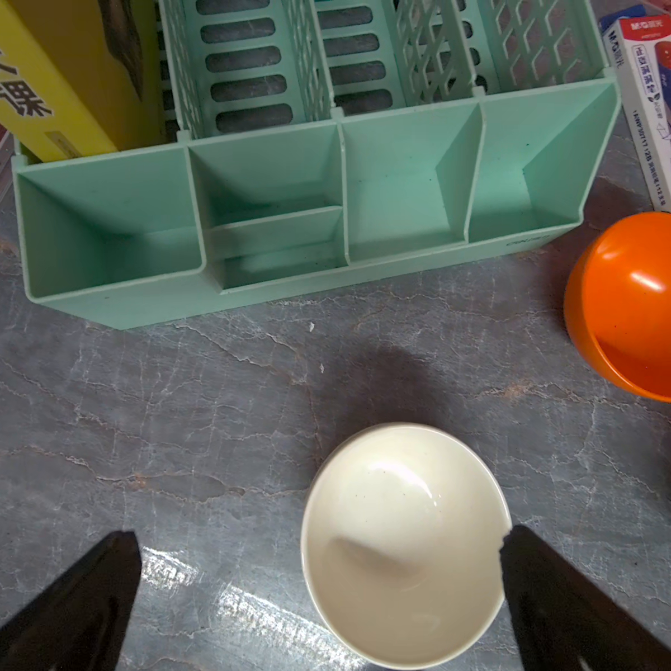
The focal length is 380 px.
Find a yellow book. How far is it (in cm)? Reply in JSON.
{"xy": [55, 64], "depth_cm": 14.1}
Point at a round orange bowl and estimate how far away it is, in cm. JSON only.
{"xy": [659, 315], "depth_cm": 27.9}
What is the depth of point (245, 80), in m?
0.29
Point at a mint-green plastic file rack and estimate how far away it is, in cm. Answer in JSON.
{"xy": [398, 206], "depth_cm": 26.1}
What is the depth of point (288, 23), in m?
0.29
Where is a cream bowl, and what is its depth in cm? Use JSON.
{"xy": [406, 515], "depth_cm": 22.8}
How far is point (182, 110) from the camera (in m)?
0.20
